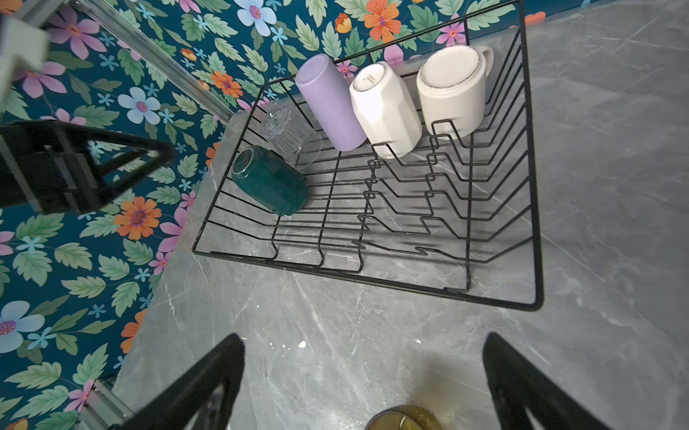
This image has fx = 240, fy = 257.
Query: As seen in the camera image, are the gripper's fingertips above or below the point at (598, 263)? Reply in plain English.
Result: In the camera image, the gripper's fingertips are below the point at (598, 263).
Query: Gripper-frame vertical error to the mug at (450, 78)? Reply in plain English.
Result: In gripper coordinates, the vertical correction needed to align with the mug at (450, 78) is 9.0 centimetres up.
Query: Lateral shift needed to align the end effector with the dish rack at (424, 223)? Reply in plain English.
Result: The lateral move that lines the hand up with the dish rack is 9.7 centimetres right.
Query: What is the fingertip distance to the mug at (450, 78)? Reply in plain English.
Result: The Euclidean distance from the gripper fingertips to the mug at (450, 78) is 29.8 centimetres.
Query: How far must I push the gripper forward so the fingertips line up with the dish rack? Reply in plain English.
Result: In the pointing direction, the distance still to close between the jaws and the dish rack is 24.2 centimetres.
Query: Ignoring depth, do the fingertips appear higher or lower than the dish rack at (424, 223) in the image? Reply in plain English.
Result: In the image, the fingertips appear lower than the dish rack at (424, 223).
